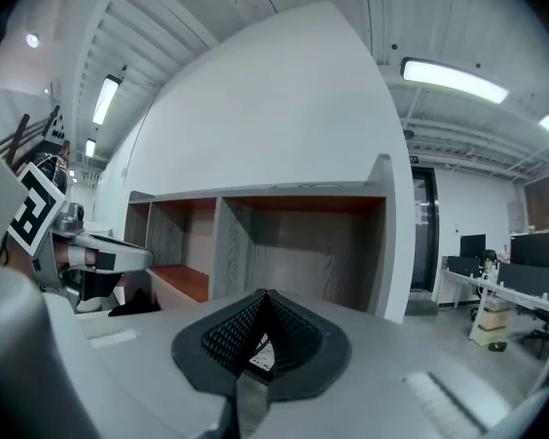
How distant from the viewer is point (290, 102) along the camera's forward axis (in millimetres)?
352

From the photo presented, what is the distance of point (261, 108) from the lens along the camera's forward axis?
391 millimetres

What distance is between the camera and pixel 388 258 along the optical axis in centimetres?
13.9

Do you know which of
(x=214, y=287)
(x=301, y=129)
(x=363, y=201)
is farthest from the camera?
(x=301, y=129)

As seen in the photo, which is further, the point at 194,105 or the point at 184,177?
the point at 194,105

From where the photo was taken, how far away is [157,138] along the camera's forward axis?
2.408 feet

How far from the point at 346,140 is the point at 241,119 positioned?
0.331 m

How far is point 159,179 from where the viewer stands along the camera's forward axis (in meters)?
0.608

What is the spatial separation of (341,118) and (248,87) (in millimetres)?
383

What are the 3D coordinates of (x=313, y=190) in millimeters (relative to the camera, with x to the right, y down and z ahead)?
(49, -36, 177)

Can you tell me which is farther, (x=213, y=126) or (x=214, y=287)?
(x=213, y=126)

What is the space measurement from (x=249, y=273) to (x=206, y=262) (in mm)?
162

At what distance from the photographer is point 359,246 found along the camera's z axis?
260 millimetres

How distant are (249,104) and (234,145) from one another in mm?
163

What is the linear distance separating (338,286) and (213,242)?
9.93 inches

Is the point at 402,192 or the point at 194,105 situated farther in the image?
the point at 194,105

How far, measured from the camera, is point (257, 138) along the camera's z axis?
0.380 m

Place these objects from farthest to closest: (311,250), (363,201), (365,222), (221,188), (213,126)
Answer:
(213,126) > (221,188) > (311,250) > (365,222) > (363,201)

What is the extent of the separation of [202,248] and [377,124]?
0.572m

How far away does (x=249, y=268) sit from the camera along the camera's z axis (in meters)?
0.336

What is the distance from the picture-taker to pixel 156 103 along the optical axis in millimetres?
1018

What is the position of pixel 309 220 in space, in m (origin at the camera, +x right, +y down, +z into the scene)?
(0.073, 0.002, 0.306)

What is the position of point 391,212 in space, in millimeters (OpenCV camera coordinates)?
(132, -8, 141)
